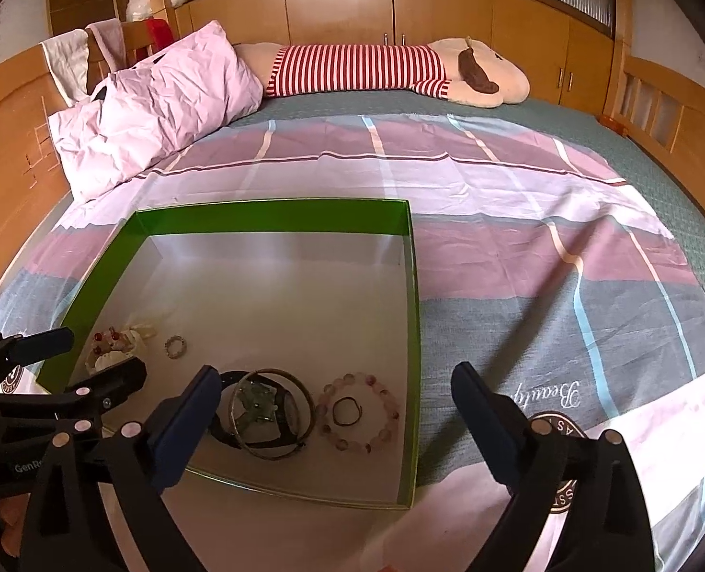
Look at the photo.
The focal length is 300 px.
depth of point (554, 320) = 21 centimeters
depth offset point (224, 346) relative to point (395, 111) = -38 centimeters
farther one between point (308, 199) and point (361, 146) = point (361, 146)
